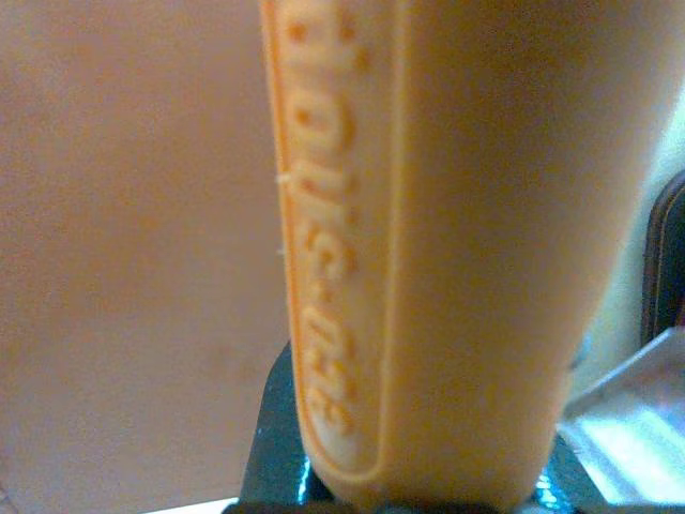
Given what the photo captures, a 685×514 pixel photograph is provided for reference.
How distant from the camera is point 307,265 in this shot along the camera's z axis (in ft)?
0.20

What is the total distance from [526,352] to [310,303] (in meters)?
0.03

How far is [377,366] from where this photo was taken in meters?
0.06

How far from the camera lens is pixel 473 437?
0.206 feet

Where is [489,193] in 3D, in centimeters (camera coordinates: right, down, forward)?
(1.7, -0.7, 5.0)

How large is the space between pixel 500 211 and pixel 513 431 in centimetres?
3.3

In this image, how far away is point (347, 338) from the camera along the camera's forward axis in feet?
0.20

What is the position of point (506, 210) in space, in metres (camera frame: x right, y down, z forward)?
(0.019, -0.005, 0.051)

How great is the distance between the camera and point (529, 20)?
43 millimetres

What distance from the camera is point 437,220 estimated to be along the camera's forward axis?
52 mm

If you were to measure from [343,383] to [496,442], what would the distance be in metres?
0.02

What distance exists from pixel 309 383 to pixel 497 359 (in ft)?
0.10

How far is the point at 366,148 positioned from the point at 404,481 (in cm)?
4.9

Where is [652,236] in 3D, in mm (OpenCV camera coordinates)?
(478, -31, 672)

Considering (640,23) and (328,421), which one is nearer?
(640,23)

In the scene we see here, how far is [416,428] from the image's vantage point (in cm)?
6.3

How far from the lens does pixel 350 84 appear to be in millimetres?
51

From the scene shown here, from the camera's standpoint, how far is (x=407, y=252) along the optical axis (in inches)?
2.13

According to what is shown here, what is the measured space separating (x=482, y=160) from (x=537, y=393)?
0.03 m
